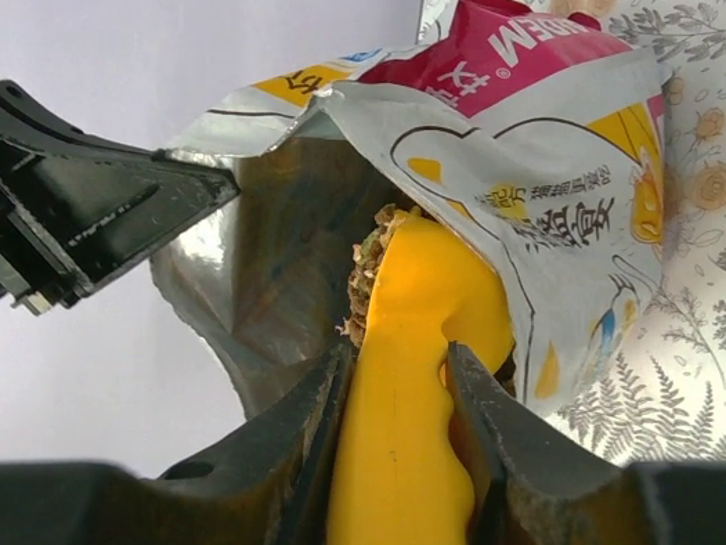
What is the distance between the camera and the surface at (537, 329)? Reply in plain English.
0.194 m, roughly.

Which one's further back, the surface at (174, 454) or the surface at (169, 28)? Reply in plain English.
The surface at (174, 454) is deeper.

In this picture, how far from the camera is the surface at (679, 28)? Reply in plain English.
About 0.375 m from the camera.

the depth at the surface at (98, 118)? Reply in plain English.
Its depth is about 0.672 m.

